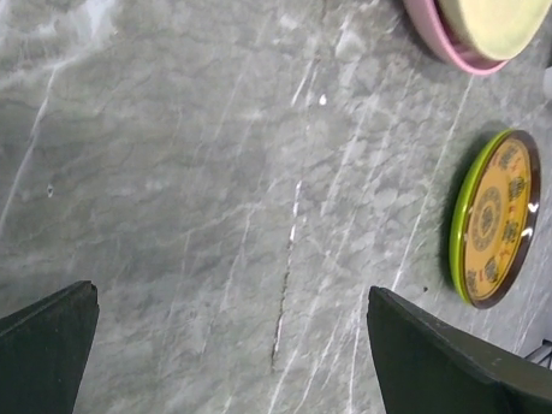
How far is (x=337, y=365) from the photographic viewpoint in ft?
0.98

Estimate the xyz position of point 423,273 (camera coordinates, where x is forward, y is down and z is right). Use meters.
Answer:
(0.365, 0.052, 0.113)

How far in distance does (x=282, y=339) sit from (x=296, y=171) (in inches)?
3.61

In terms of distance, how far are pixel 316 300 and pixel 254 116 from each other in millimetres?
115

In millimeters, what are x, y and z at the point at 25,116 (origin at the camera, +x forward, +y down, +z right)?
(143, -28, -78)

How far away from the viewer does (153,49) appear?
17.1 cm

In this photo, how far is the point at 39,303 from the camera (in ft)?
0.38

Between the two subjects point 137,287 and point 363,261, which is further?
point 363,261

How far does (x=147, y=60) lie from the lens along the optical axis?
170 mm

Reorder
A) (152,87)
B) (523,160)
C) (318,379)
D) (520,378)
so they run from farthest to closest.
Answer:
(523,160) → (318,379) → (152,87) → (520,378)

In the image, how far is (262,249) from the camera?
23.1 cm

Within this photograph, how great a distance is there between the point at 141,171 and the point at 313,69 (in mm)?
105

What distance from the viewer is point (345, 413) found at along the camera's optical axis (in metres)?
0.32

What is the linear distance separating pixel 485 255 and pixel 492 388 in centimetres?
38.2

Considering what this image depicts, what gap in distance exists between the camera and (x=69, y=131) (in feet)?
0.51

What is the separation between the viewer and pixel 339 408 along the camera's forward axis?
1.019ft

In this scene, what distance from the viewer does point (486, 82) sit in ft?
1.26

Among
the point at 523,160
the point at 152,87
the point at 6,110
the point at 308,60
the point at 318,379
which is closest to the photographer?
the point at 6,110

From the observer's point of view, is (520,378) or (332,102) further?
(332,102)

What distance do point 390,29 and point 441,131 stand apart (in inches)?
3.86

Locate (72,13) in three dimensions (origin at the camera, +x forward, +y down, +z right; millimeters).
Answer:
(149, -61, -65)

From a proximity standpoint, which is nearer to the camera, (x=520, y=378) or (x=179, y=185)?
(x=520, y=378)

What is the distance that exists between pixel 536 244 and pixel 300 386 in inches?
16.79
